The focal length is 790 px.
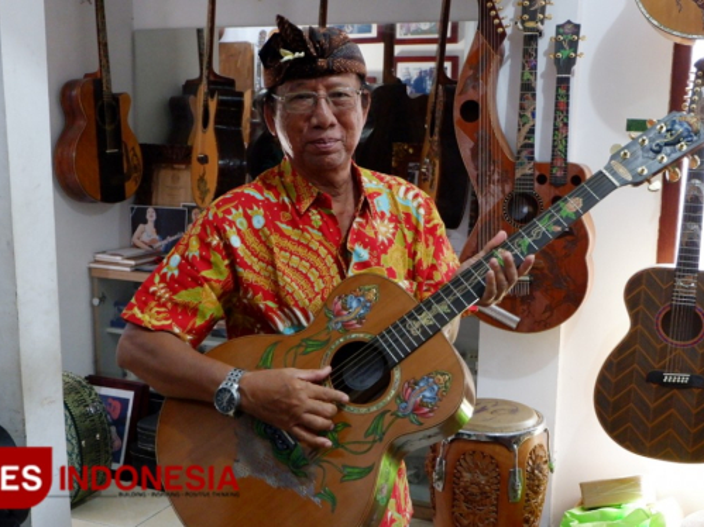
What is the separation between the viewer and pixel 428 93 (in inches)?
121

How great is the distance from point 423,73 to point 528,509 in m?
1.64

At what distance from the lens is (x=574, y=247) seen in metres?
2.59

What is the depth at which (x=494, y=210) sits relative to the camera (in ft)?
8.68

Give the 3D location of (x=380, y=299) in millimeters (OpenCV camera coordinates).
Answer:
(53, 67, 1475)

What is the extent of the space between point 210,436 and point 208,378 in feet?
0.40

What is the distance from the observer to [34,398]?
96.1 inches

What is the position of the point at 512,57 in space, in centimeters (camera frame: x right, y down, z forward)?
(55, -71, 270)

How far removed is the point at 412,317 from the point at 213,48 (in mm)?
2371

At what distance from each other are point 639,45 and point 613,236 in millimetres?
647

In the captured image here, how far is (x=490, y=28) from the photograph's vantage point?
8.62 ft

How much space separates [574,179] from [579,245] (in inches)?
8.6

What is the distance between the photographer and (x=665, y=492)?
2834 millimetres

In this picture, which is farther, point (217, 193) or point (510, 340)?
point (217, 193)

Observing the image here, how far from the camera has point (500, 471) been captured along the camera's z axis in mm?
2398

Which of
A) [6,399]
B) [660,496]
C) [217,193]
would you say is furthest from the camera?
[217,193]

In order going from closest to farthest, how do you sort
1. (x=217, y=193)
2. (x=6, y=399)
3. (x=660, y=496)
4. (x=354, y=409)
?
(x=354, y=409) → (x=6, y=399) → (x=660, y=496) → (x=217, y=193)

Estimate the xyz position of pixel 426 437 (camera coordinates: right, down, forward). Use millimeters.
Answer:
(134, 312, 1413)

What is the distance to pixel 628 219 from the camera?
8.87 ft

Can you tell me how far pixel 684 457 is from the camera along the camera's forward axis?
2478 mm

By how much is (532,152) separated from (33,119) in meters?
1.55

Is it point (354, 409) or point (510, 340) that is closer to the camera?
point (354, 409)

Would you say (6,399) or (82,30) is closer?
(6,399)
